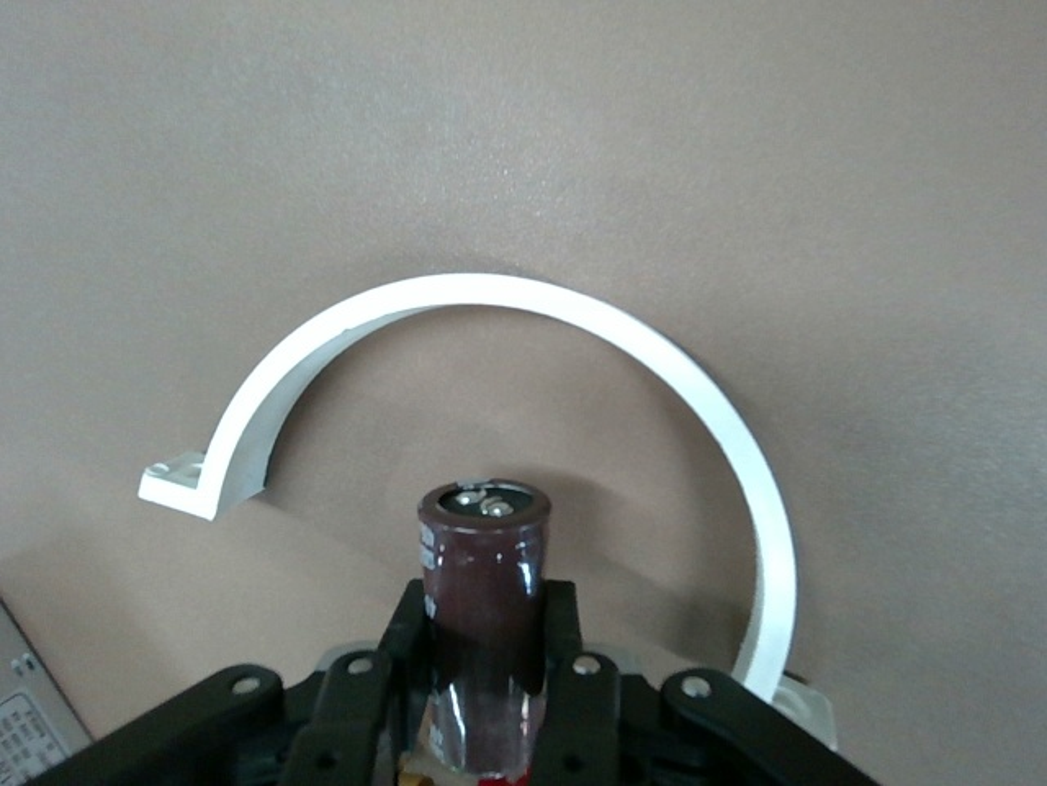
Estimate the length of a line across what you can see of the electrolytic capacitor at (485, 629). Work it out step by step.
Physical span ≈ 2.3 cm
Edge pixels: (432, 627), (538, 631)
Apparent span = √((538 − 432)² + (631 − 627)²) = 106 px
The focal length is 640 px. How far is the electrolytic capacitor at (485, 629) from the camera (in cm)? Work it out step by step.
Distance from the camera = focal length × physical span / apparent span = 640 × 2.3 / 106 = 13.9 cm
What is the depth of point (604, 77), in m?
0.161
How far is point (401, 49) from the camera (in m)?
0.170
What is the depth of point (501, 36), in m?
0.164
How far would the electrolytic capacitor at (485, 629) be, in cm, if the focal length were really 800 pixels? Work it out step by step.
Distance from the camera = focal length × physical span / apparent span = 800 × 2.3 / 106 = 17.4 cm
